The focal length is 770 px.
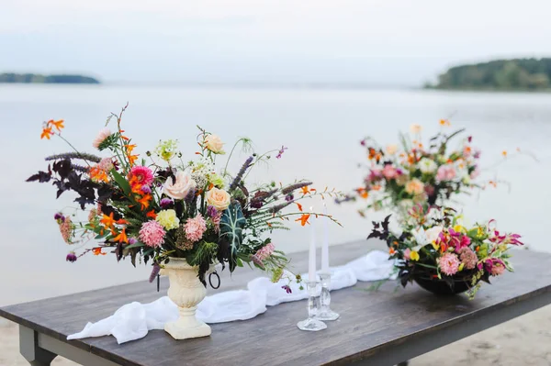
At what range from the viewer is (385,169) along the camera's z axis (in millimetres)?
4469

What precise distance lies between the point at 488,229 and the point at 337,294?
2.31 ft

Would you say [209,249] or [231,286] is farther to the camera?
[231,286]

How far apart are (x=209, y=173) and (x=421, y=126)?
253 cm

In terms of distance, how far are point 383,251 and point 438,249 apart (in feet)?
2.65

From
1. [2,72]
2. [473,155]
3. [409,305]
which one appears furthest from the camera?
[2,72]

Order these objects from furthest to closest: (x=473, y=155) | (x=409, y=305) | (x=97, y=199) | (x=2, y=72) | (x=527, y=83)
(x=527, y=83) → (x=2, y=72) → (x=473, y=155) → (x=409, y=305) → (x=97, y=199)

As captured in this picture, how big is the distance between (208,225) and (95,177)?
386mm

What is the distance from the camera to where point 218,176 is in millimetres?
2574

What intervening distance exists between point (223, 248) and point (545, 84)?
753 cm

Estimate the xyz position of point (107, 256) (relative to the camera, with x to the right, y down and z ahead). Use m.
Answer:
(-1.60, 0.70, 7.36)

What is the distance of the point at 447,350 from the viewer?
4.57 metres

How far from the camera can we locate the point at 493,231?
129 inches

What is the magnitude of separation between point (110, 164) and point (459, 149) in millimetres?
2715

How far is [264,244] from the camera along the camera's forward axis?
259 cm

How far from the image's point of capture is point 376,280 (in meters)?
3.56

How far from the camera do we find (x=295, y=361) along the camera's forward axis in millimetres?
2375

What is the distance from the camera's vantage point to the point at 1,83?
7.32m

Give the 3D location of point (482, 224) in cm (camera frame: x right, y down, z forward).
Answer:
(90, 18, 334)

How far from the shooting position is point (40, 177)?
7.93ft

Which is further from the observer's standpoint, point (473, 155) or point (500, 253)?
point (473, 155)

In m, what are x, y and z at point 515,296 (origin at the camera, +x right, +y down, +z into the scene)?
(1.02, 0.48, 3.28)

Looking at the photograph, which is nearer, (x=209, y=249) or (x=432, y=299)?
(x=209, y=249)
